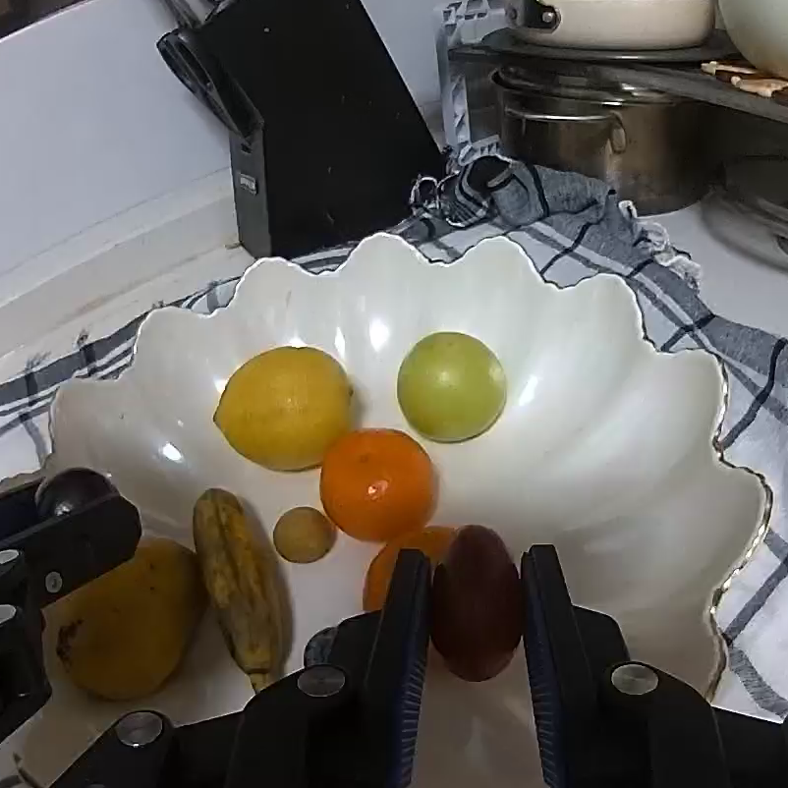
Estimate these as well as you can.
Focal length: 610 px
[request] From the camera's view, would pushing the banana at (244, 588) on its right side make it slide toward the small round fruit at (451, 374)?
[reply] No.
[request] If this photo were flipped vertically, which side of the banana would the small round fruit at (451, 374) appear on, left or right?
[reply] Right.
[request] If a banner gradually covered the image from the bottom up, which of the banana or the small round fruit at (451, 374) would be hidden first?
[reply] The banana.
